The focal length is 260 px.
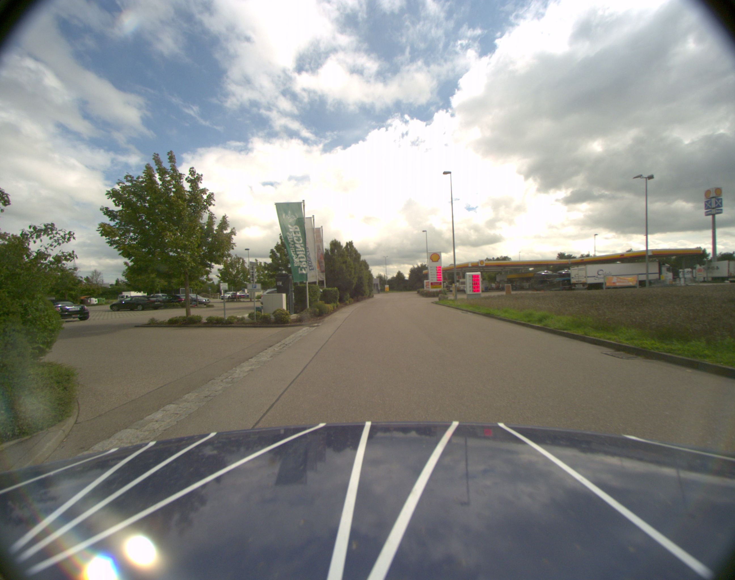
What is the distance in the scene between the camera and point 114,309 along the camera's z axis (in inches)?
981

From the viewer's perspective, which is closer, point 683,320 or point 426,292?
point 683,320

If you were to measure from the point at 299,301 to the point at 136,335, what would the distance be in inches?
306

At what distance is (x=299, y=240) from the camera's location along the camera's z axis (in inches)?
571

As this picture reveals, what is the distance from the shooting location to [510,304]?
13912 mm

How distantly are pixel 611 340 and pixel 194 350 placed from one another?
11.4 m

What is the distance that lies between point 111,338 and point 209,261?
4996 millimetres

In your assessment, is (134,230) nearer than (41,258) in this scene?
No

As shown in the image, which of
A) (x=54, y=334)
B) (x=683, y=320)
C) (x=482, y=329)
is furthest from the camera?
(x=482, y=329)

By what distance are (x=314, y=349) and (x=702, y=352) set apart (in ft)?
27.4

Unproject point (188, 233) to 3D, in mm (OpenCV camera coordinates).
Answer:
(-8233, -2712, 11804)

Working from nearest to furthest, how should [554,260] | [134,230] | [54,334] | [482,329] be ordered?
[54,334]
[482,329]
[134,230]
[554,260]

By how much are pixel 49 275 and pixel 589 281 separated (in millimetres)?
52574

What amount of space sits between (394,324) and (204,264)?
33.6 feet

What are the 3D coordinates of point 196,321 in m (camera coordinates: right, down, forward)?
(-7.88, 1.28, 11.78)

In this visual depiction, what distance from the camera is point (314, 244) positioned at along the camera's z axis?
697 inches

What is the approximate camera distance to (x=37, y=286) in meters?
3.22

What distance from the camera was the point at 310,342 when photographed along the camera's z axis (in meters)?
8.29

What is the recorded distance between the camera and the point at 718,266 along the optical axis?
4831cm

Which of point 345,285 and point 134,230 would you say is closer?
point 134,230

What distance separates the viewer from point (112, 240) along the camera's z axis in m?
11.7

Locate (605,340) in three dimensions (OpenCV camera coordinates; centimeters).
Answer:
(615, 123, 671)

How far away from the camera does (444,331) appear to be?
960 cm
